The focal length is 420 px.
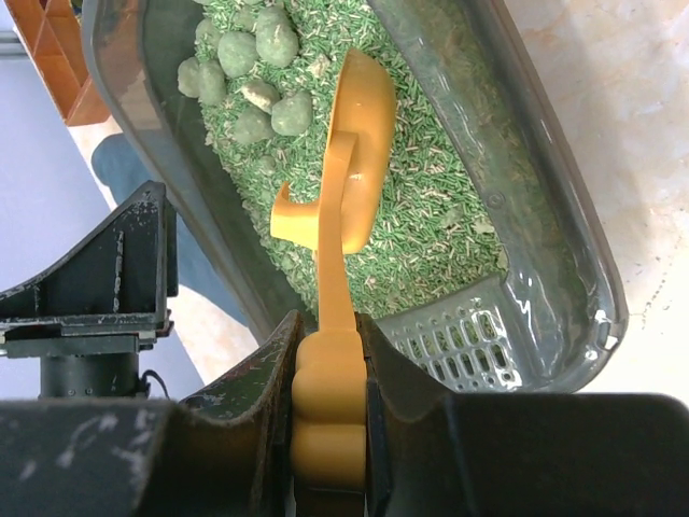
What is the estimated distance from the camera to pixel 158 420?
1.38 inches

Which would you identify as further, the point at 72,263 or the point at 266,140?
the point at 266,140

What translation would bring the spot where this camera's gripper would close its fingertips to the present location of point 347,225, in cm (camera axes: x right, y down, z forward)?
(0.5, -3.6, 3.9)

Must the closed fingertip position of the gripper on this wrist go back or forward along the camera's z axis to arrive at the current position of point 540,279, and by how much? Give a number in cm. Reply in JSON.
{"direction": "forward", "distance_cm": 2.4}

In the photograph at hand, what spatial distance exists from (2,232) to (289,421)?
0.710 metres

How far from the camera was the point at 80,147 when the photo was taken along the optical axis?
0.636 metres

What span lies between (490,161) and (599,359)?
0.102m

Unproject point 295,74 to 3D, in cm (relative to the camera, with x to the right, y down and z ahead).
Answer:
(-3.4, -13.1, 29.3)

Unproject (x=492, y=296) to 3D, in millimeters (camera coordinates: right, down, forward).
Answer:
(70, 16, 200)

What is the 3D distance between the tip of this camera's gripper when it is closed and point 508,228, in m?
0.082

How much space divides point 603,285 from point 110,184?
485 mm

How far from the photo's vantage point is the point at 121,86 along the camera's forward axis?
0.301m

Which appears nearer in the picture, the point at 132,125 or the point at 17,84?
the point at 132,125

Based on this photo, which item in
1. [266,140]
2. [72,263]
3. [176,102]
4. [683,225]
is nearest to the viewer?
[683,225]

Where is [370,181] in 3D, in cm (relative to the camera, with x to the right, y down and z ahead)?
(1.2, -3.6, 19.0)

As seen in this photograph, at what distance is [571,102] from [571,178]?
67 millimetres

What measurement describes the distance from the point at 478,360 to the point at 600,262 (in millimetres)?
77

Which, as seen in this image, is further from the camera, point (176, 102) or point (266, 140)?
point (176, 102)

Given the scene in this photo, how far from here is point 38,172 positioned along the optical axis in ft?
2.149

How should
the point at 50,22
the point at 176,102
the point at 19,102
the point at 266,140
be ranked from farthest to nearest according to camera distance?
the point at 19,102, the point at 50,22, the point at 176,102, the point at 266,140

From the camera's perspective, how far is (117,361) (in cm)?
26.5

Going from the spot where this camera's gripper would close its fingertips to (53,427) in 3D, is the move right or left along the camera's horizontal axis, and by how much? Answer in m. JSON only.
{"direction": "left", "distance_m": 0.019}

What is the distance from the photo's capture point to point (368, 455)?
88 millimetres

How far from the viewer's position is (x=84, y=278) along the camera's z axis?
232 millimetres

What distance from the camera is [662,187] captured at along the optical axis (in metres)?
0.204

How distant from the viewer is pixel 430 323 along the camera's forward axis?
0.236m
